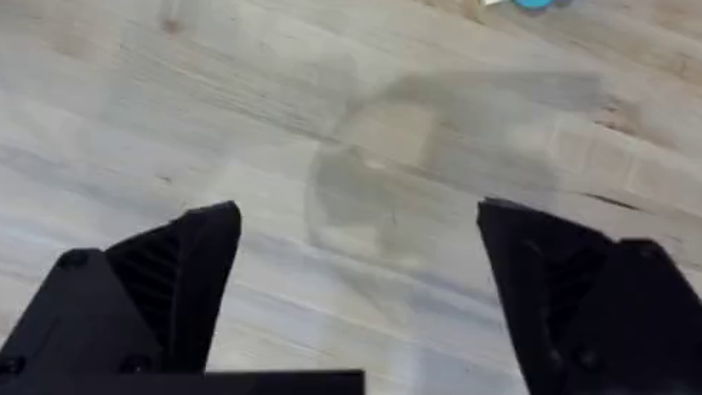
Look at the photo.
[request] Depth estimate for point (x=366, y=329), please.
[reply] 479 millimeters.
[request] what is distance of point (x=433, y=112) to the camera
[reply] 442 millimeters.
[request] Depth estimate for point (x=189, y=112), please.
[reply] 448 millimeters.
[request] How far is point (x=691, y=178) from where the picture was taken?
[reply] 445 millimeters.
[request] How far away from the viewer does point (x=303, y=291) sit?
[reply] 475 millimeters.
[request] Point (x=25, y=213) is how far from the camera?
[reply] 470 millimeters.
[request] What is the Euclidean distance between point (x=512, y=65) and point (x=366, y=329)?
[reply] 265 millimeters.
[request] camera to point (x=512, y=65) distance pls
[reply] 433 millimeters.
